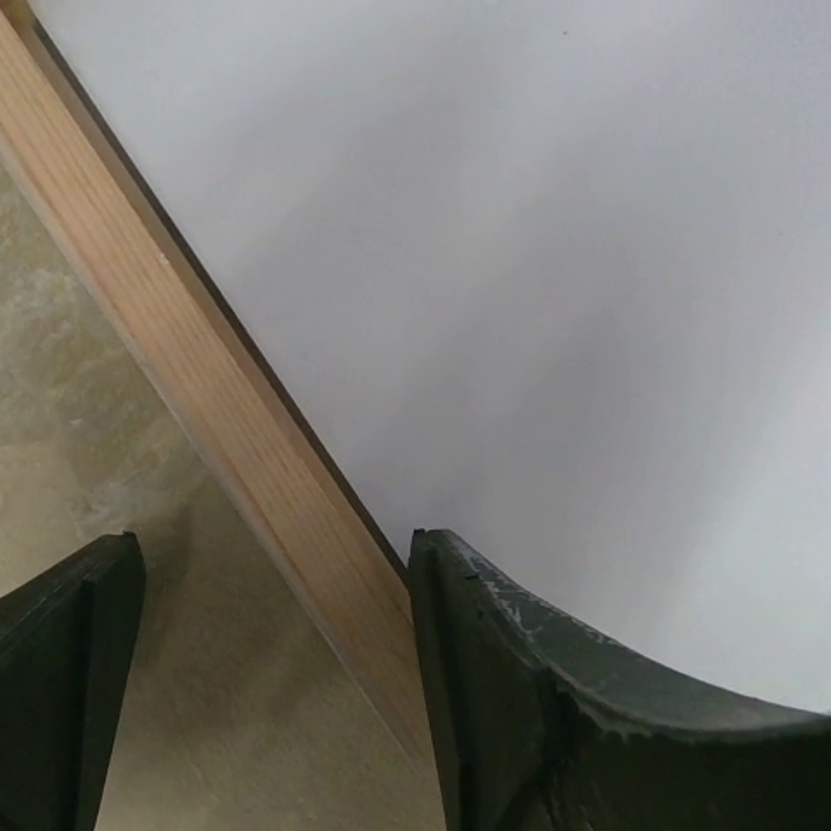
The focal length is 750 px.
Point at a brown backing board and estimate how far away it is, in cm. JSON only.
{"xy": [26, 103], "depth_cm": 14.3}
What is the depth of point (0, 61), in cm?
14.2
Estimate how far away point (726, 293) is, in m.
0.17
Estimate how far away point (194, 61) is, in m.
0.15
